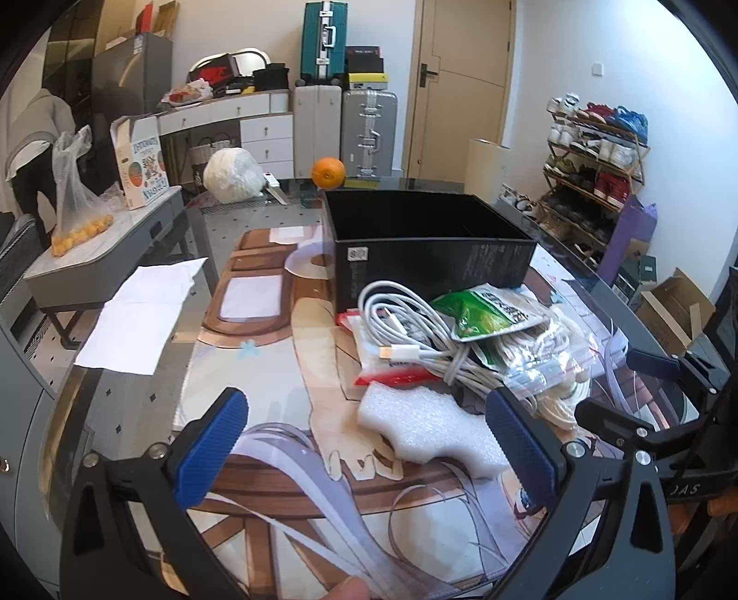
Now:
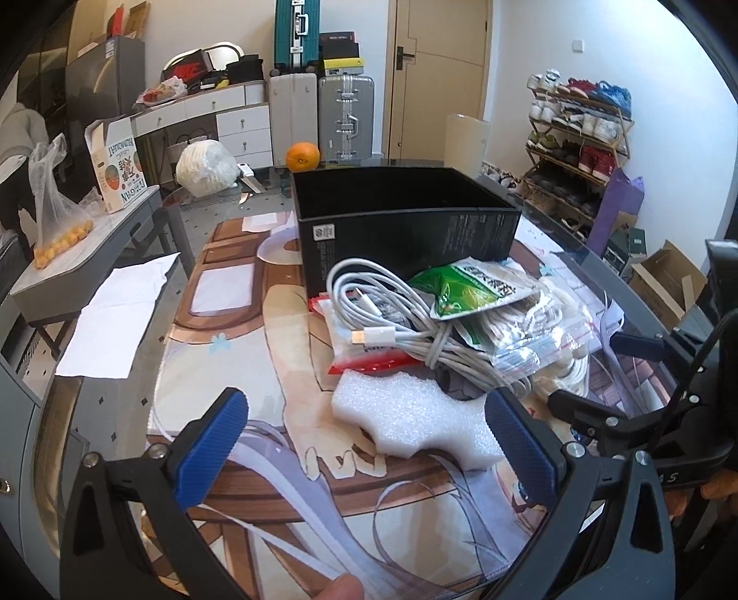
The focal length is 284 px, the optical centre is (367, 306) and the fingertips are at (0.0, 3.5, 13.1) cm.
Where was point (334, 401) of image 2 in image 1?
[360, 410]
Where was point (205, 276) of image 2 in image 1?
[234, 283]
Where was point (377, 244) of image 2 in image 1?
[404, 267]
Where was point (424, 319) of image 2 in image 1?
[445, 340]
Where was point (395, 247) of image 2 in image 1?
[420, 270]
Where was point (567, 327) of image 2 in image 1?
[572, 352]
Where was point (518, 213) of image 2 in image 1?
[534, 244]
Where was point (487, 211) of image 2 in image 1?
[506, 242]
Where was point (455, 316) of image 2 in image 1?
[473, 338]
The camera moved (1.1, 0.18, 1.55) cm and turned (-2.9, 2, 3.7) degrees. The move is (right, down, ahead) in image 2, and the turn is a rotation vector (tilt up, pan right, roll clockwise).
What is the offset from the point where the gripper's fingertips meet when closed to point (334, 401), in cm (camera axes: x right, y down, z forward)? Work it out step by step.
In image 1: (360, 410)
Lens distortion: too large to triangulate
Depth ~ 13.5 cm
Right of the camera ~ -1.7 cm
Down from the camera ~ 4.7 cm
From the fingertips = (right, down, depth) - fingertips = (-1.7, 4.7, 13.5) - (0.0, 3.5, 13.1) = (-1.7, 1.2, 0.4) cm
Would the fingertips close on that exact spot? maybe
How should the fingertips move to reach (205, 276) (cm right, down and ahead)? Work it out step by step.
In image 1: (234, 283)
Lens distortion: too large to triangulate
Depth ~ 24.0 cm
Right of the camera ~ -15.5 cm
Down from the camera ~ -2.9 cm
From the fingertips = (right, down, depth) - fingertips = (-15.5, -2.9, 24.0) - (0.0, 3.5, 13.1) = (-15.5, -6.4, 10.9) cm
Would the fingertips close on that exact spot? no
